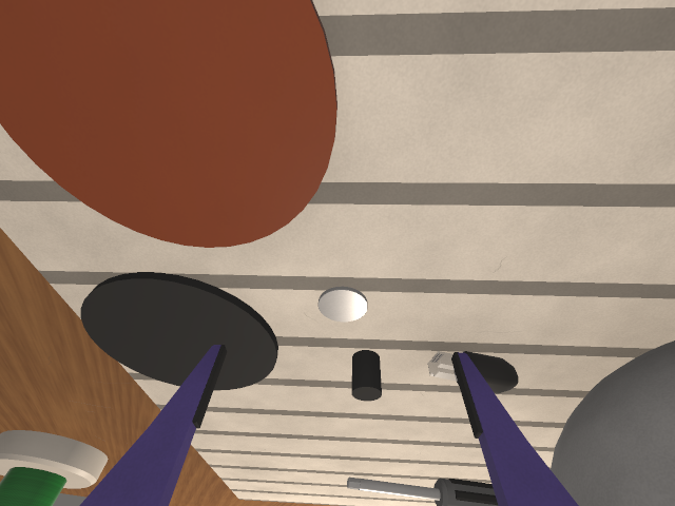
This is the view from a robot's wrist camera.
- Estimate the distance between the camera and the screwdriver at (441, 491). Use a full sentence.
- From the lens, the screwdriver at (441, 491) is about 26.9 centimetres away.
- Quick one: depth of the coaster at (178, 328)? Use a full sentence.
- In camera coordinates, the coaster at (178, 328) has a depth of 14.7 centimetres.
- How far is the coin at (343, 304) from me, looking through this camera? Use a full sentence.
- The estimated depth of the coin at (343, 304) from the camera is 13.3 centimetres.
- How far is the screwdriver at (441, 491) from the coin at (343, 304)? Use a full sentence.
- The estimated distance from the coin at (343, 304) to the screwdriver at (441, 491) is 24.6 centimetres.
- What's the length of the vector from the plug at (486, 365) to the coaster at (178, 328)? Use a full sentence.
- The coaster at (178, 328) lies at a distance from the plug at (486, 365) of about 14.7 centimetres.
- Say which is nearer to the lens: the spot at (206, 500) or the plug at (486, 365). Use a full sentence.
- The spot at (206, 500) and the plug at (486, 365) differ in depth, and the closer of them is the plug at (486, 365).
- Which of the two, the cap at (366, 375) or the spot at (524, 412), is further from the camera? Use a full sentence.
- Of the cap at (366, 375) and the spot at (524, 412), the one farther from the camera is the spot at (524, 412).
